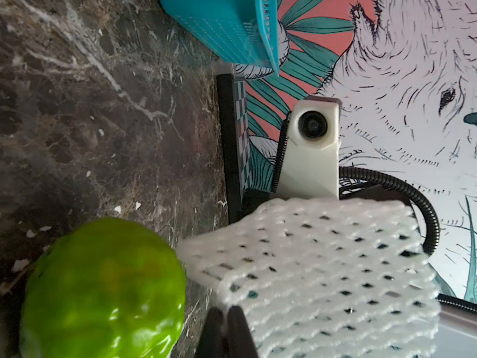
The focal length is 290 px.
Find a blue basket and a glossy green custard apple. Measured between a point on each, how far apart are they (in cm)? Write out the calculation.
Blue basket: at (226, 10), depth: about 26.8 cm
Glossy green custard apple: at (104, 301), depth: about 11.8 cm
Gap in the image plane: about 18.5 cm
Depth gap = 26.8 - 11.8 = 15.0 cm
Straight-line distance = sqrt(gap in the image plane^2 + depth gap^2) = sqrt(18.5^2 + 15.0^2) = 23.8 cm
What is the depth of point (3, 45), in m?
0.13
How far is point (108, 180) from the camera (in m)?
0.21
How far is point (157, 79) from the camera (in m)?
0.29
